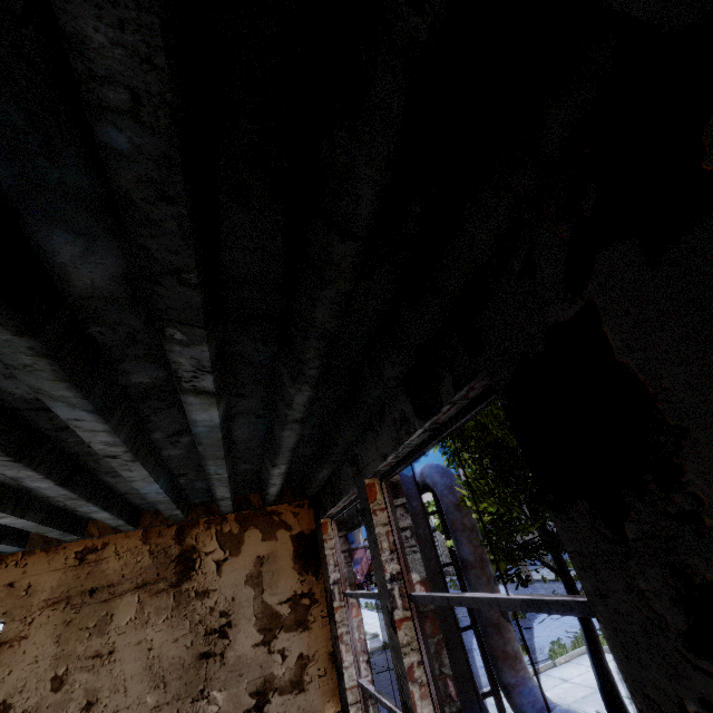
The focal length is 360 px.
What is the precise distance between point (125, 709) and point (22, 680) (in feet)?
3.25

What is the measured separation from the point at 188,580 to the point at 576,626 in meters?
15.4

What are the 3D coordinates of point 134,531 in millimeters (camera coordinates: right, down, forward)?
(-2620, 2069, 4203)

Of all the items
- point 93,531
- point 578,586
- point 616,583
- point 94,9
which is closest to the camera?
point 94,9

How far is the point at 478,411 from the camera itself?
169cm

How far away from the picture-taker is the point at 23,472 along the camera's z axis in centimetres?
210

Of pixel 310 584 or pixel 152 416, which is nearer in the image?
pixel 152 416

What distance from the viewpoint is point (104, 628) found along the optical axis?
3707mm

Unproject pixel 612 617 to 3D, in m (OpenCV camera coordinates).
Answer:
(0.69, 0.70, 0.96)

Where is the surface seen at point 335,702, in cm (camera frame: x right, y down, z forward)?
(-22, 375, 386)

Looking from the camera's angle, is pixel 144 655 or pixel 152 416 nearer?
pixel 152 416

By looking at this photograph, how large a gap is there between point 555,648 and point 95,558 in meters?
12.7

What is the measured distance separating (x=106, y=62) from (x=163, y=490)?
10.4ft

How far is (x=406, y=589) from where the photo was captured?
244cm

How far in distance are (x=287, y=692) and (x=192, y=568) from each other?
1663mm

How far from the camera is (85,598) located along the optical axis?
3.79m

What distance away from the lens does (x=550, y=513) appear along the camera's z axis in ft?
3.70

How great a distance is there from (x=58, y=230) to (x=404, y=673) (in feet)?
9.50

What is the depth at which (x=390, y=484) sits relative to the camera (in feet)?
9.27

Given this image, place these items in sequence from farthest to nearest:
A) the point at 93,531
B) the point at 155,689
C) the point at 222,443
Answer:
the point at 93,531 > the point at 155,689 > the point at 222,443

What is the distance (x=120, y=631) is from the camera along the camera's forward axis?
12.2 ft

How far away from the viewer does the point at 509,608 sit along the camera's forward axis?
1495 mm

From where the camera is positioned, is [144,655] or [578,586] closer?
[144,655]
